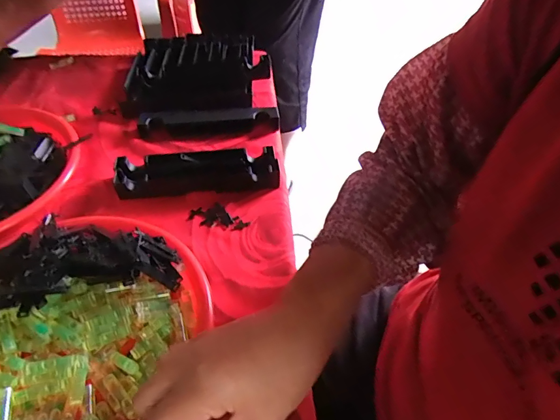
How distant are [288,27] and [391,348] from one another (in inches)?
27.88

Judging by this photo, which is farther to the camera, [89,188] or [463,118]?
[89,188]

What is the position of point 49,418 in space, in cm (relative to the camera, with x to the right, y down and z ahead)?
(-18.2, 16.5, 31.7)

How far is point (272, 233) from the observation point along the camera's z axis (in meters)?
0.458

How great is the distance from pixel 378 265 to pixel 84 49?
3.765 feet

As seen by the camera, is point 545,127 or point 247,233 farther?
point 247,233

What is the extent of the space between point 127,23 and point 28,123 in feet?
2.356

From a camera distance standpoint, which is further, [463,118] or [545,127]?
[463,118]

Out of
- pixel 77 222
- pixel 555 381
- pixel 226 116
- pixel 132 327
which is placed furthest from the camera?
pixel 226 116

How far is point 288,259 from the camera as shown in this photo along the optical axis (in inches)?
17.07

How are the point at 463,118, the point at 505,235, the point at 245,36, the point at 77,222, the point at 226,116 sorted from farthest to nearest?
the point at 245,36 → the point at 226,116 → the point at 77,222 → the point at 463,118 → the point at 505,235

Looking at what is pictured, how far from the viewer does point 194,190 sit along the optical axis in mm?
495

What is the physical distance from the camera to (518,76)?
0.798 ft

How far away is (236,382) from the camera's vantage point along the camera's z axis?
23.0 cm

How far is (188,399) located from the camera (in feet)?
0.743

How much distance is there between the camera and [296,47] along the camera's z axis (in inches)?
36.02

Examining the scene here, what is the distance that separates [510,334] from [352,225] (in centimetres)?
12.6

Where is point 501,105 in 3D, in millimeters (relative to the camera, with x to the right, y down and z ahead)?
(144, -68, 260)

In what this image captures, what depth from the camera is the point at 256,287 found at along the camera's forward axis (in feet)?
1.344

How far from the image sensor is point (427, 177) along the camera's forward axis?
1.088 ft

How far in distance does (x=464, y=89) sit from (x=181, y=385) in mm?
271

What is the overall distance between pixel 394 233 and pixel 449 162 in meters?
0.070

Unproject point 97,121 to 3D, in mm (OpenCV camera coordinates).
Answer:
(-267, -129, 587)
